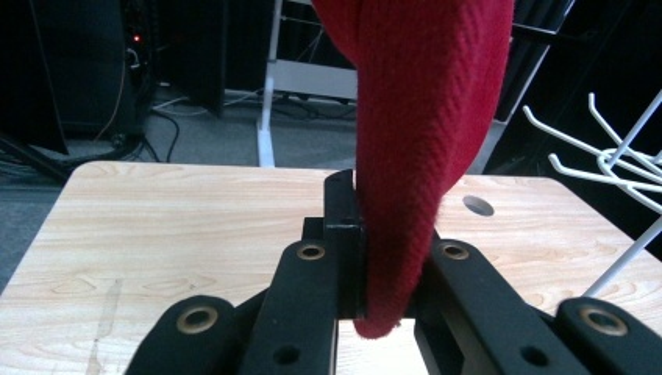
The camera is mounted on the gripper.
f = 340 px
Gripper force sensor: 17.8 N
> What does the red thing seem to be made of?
Soft, woolly-looking fabric.
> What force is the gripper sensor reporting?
The gripper force sensor reads 17.8 N.
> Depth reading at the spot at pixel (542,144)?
1.406m
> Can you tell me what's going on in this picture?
A black gripper is holding a piece of red fabric above a light wood-look table, with a white rack with hooks on the right.
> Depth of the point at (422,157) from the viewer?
0.065m
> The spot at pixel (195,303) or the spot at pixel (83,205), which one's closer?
The spot at pixel (195,303)
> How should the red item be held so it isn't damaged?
Gently, without pulling or snagging it.
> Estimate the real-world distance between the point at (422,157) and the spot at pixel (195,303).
0.050m
